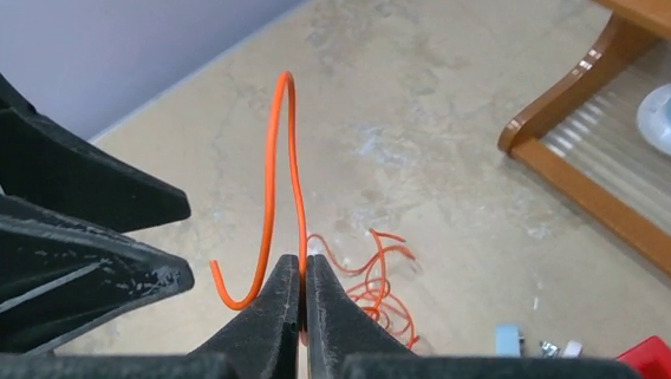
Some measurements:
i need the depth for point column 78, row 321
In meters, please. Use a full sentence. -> Seen from the camera, point column 78, row 321 lies at a depth of 0.18 meters.
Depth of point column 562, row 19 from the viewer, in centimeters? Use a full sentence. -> Point column 562, row 19 sits 50 centimeters from the camera.
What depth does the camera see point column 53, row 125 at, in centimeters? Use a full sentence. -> The estimated depth of point column 53, row 125 from the camera is 22 centimeters.
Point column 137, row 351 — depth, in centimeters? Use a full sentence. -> Measured from the camera, point column 137, row 351 is 45 centimeters away.
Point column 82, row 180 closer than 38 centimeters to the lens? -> Yes.
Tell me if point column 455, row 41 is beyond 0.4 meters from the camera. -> Yes.
